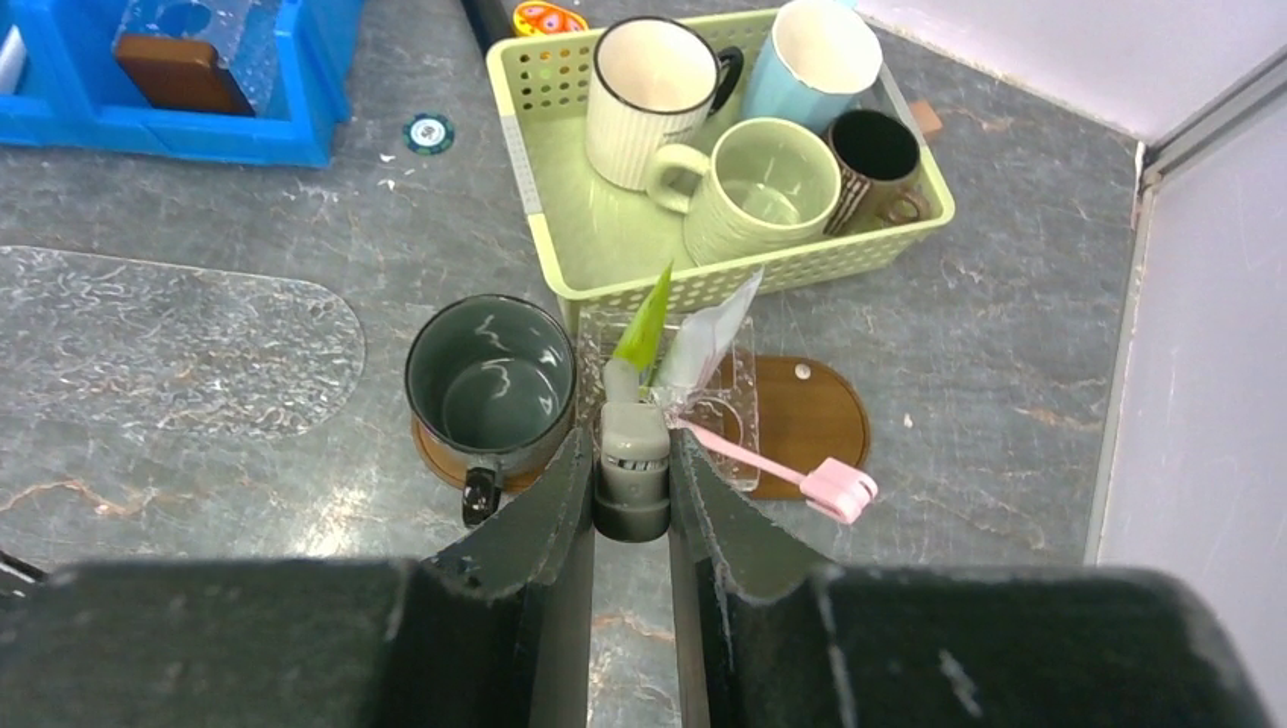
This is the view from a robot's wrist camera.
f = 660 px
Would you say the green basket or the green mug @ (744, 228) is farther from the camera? The green basket is further.
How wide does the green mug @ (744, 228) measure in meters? Roughly 0.124 m.
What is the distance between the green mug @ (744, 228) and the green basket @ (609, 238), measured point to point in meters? approx 0.118 m
